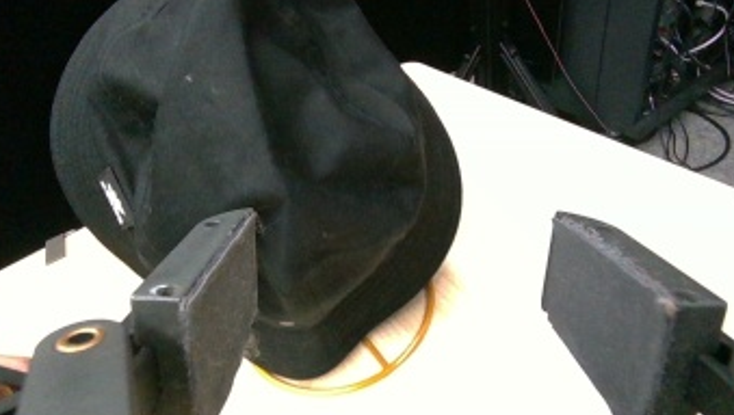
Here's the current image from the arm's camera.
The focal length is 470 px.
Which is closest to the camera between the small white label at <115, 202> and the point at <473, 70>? The small white label at <115, 202>.
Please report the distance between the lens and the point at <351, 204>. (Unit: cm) 19.8 cm.
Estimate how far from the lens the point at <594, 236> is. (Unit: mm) 86 mm.
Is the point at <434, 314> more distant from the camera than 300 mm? Yes.
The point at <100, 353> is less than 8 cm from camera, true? Yes.
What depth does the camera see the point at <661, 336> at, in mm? 68 mm.
